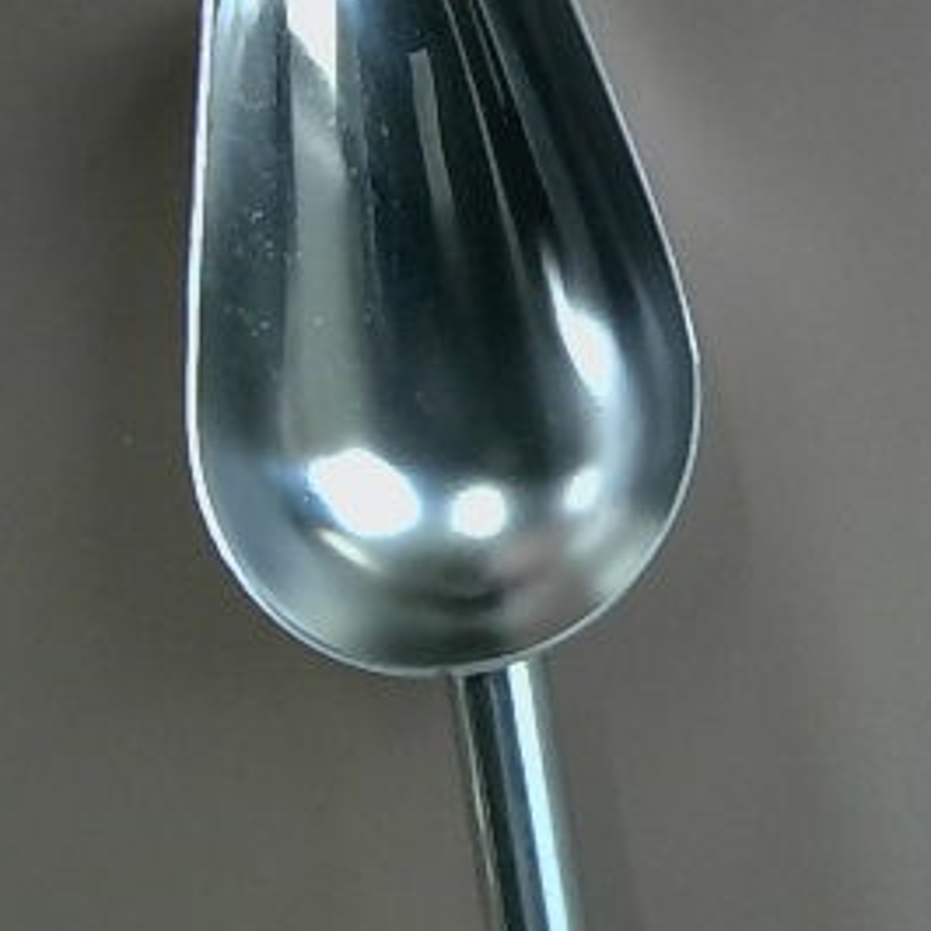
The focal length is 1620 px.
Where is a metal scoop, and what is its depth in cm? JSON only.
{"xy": [442, 348], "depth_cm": 30.8}
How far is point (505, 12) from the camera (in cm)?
30.6
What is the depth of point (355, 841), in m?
0.35
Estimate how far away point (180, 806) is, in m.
0.35
